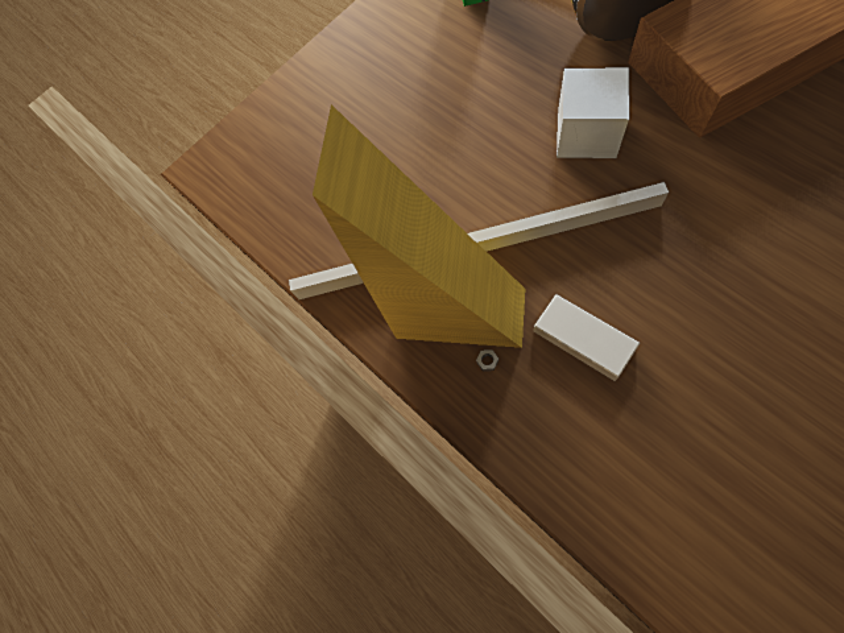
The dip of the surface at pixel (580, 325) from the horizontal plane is 0°.
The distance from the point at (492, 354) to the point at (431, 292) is 9.1 cm.
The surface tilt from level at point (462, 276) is 65°.
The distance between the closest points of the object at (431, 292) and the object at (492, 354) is 0.5 cm.
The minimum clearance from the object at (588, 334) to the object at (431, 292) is 0.7 cm.
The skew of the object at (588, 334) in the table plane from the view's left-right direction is 36°.
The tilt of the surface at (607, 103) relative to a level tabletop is 0°.
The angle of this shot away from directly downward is 21°.
